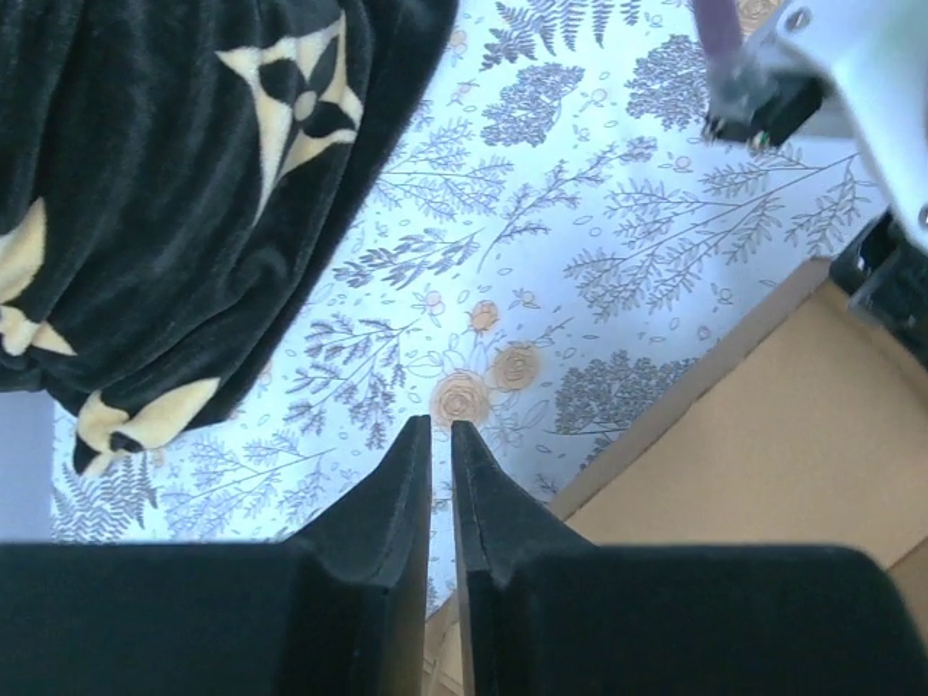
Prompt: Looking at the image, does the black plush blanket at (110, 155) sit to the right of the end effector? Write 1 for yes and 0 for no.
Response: 0

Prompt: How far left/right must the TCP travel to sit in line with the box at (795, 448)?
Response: 0.158 metres to the right

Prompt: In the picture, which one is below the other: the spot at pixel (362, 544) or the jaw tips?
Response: the spot at pixel (362, 544)

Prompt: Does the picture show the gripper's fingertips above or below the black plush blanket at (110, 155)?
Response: below

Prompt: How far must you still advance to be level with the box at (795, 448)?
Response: 0.067 metres

